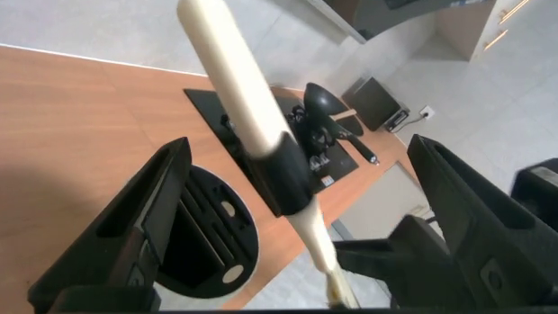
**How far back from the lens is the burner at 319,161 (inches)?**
Roughly 40.7 in.

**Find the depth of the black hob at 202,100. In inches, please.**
Looks like 31.1 in.

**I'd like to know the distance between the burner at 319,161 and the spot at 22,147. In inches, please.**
Roughly 31.9 in.

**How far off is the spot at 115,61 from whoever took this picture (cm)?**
Roughly 67.2 cm.

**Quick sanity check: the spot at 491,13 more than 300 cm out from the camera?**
No.

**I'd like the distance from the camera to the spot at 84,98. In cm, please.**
The depth is 52.1 cm.

